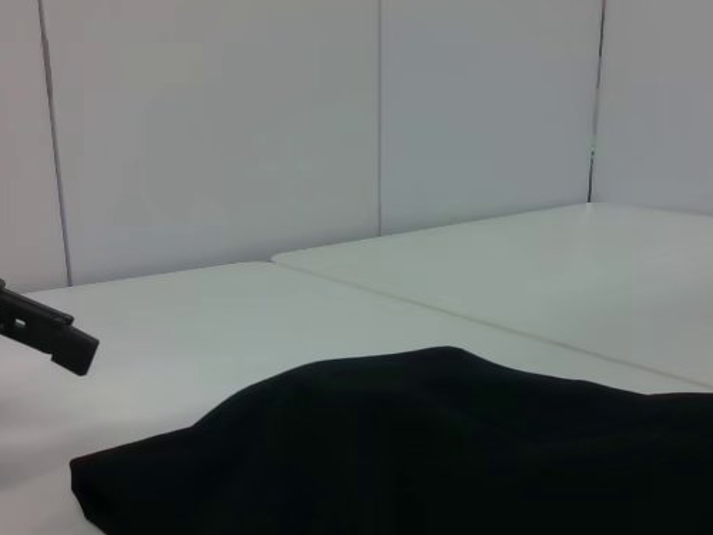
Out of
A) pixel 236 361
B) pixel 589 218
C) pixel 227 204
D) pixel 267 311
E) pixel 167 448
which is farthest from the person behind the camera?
pixel 589 218

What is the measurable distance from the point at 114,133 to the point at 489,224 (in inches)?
20.53

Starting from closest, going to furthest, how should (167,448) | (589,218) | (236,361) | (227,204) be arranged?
(167,448) < (236,361) < (227,204) < (589,218)

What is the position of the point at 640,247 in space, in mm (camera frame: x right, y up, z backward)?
(329, 23, -1001)

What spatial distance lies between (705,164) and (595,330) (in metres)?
0.61

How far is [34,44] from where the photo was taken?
31.48 inches

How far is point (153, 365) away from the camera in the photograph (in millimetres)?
608

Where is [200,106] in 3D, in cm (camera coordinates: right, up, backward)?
(-16.2, 16.7, -90.9)

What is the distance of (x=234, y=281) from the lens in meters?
0.86

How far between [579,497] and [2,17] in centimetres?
65.2

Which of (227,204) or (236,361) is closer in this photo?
(236,361)

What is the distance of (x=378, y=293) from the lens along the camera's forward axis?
2.627 feet

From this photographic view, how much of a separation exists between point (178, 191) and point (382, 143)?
0.906ft

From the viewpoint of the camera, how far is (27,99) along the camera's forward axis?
80.4 centimetres

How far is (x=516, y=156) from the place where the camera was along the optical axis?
1.22 m

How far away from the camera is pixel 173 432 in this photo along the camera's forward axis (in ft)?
1.55

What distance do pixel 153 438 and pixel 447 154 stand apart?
0.75 metres

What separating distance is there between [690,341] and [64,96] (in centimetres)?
59.3

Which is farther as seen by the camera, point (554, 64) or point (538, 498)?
point (554, 64)

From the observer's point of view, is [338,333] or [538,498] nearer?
[538,498]

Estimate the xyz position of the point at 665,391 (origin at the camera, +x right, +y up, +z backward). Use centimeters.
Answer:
(19.2, -7.7, -53.6)

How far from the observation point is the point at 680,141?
3.931 ft

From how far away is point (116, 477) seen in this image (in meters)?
0.42
